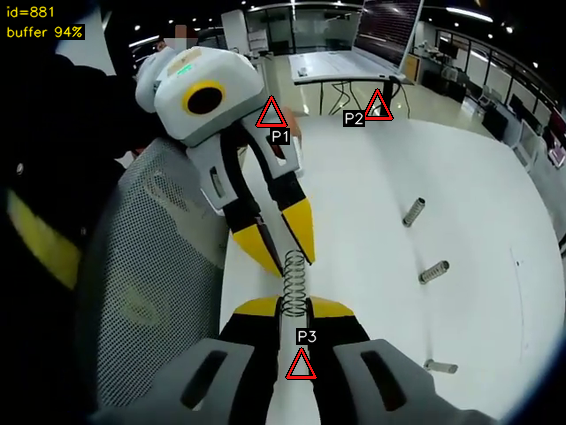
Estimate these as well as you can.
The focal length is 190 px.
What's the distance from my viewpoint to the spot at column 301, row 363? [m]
Looks like 0.170 m.
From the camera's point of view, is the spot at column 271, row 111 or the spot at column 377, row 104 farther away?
the spot at column 377, row 104
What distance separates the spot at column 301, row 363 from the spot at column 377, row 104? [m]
Roughly 2.936 m.
